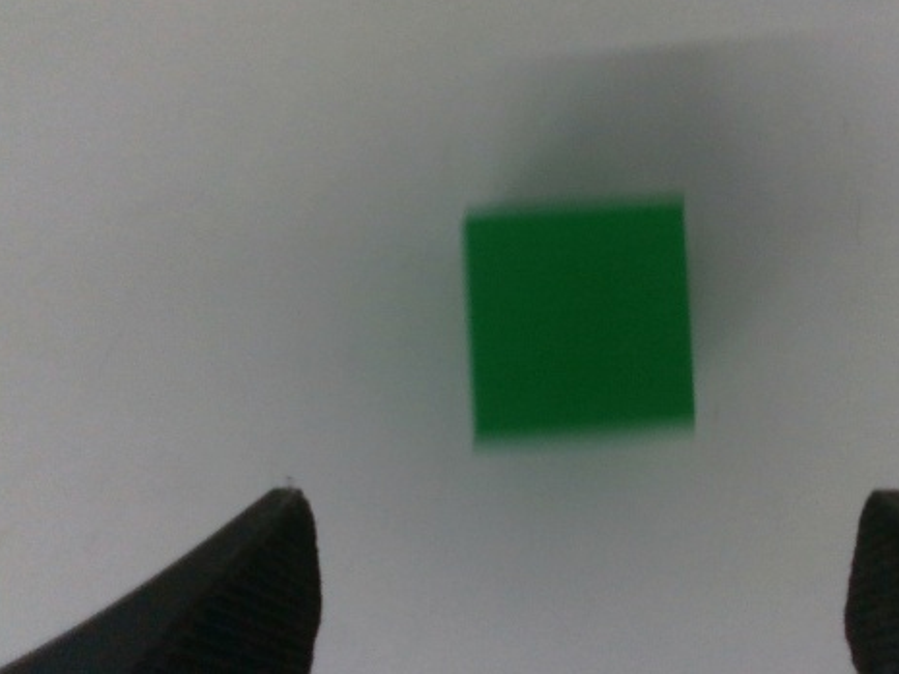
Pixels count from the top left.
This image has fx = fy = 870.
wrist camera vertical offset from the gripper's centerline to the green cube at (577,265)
Around 1.8 centimeters up, I think.
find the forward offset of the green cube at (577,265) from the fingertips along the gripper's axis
Still 7.7 centimeters.
